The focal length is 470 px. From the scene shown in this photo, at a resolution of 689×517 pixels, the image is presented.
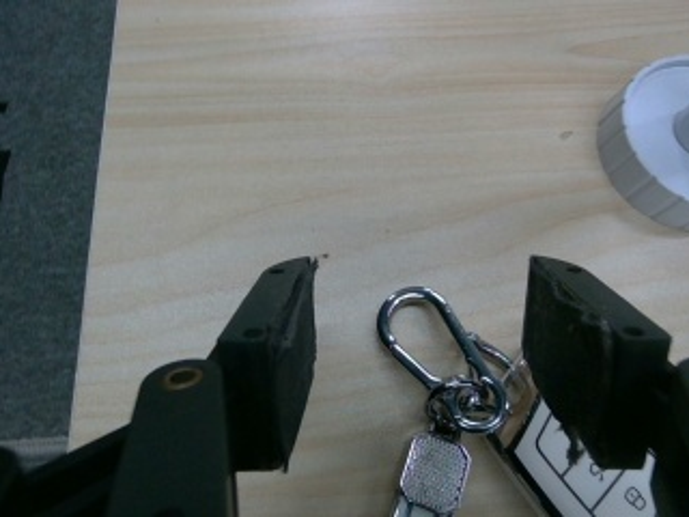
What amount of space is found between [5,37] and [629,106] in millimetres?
1151

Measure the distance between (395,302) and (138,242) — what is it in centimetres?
8.0

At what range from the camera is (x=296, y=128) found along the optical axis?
16.0 cm

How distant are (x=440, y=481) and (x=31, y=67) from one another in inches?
42.99

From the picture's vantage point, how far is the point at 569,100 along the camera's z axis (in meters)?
0.166

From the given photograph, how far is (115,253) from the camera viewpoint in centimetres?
14.5

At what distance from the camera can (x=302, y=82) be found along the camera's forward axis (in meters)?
0.166

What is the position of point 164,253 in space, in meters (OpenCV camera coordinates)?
(-0.054, -0.002, 0.145)

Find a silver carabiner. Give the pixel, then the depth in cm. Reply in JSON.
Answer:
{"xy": [423, 334], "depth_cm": 13.8}

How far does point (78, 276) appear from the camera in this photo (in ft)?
2.571

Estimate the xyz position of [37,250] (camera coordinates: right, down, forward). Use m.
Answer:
(-0.499, -0.013, 0.798)

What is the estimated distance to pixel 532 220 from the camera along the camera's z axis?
15.0 cm

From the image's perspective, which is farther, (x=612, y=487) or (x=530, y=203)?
(x=530, y=203)

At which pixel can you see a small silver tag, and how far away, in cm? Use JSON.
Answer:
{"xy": [433, 474], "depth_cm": 12.1}

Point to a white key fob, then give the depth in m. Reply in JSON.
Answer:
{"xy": [573, 474], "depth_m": 0.115}

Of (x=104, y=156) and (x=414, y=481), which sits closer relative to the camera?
(x=414, y=481)

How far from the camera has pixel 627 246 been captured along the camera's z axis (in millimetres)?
147

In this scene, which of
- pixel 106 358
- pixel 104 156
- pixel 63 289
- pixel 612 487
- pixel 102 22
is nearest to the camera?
pixel 612 487

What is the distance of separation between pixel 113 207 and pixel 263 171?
0.047m

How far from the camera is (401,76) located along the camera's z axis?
168 mm
